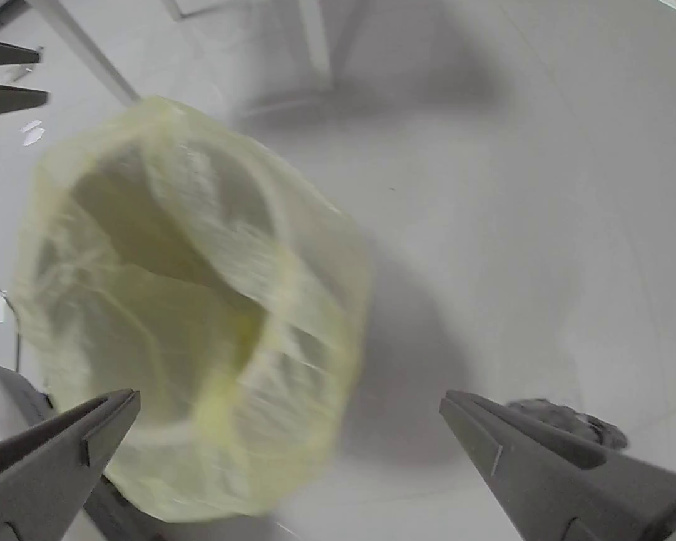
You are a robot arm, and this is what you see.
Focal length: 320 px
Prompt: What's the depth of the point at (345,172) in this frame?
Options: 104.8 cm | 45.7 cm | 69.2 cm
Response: 45.7 cm

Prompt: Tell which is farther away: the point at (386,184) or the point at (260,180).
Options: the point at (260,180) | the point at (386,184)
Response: the point at (386,184)

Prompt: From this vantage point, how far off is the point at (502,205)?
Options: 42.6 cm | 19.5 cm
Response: 42.6 cm

